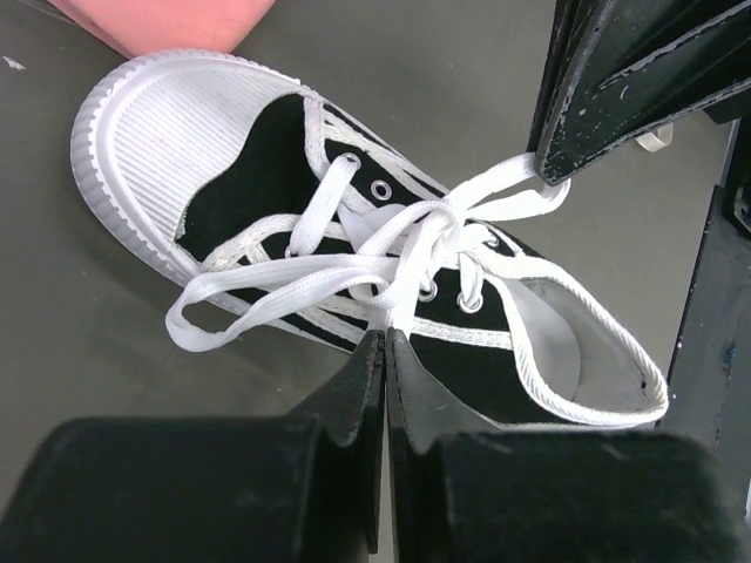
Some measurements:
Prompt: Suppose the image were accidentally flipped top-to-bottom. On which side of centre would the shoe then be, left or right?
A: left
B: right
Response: A: left

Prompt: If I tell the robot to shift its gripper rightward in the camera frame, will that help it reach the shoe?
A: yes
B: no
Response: B: no

